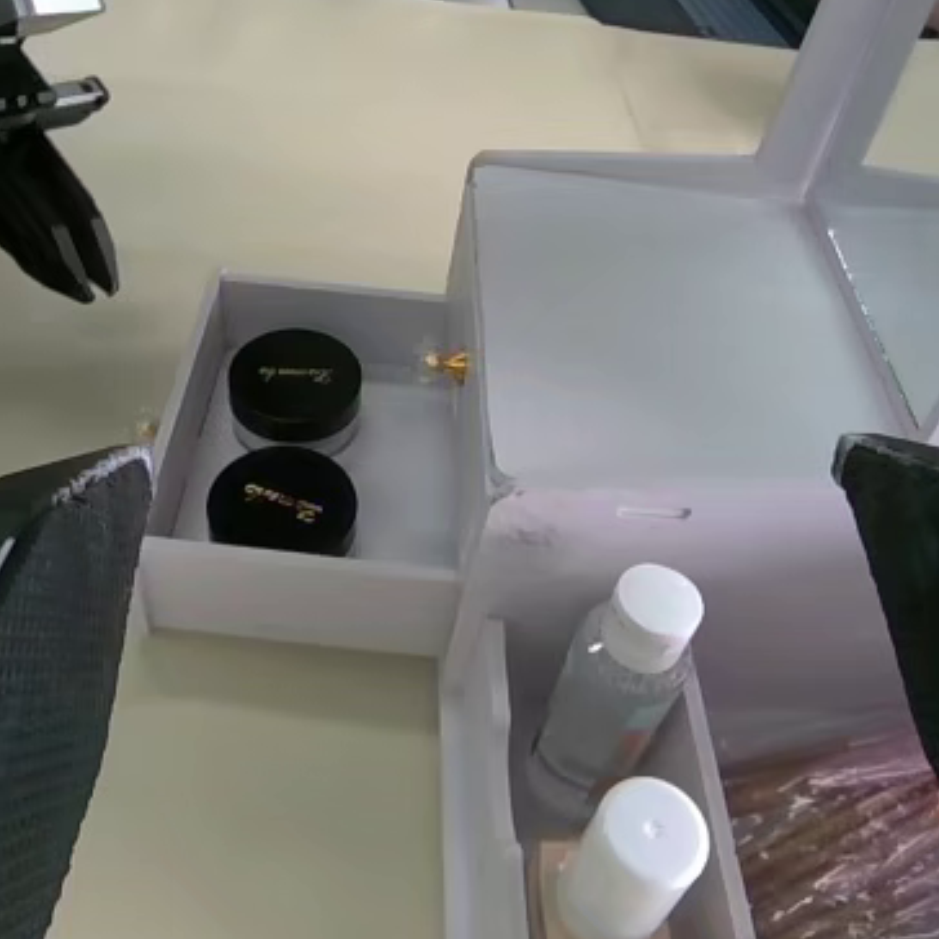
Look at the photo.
Prompt: In 'from the camera, the white cap at <646, 844> is on the ___ of the compact', which option is incorrect, left or right?
a) left
b) right
Response: a) left

Prompt: Applying a synthetic depth-of-field filter focused right near the lens, which would lose more detail, the white cap at <646, 844> or the compact?
a) the compact
b) the white cap
Response: a) the compact

Prompt: Would a block dropped immediately to the image-right of the compact crowd the space between the compact and the white cap at <646, 844>?
a) no
b) yes
Response: b) yes

Prompt: If a depth image from this camera shows near things brighter, would the white cap at <646, 844> appear darker than the compact?
a) no
b) yes
Response: a) no

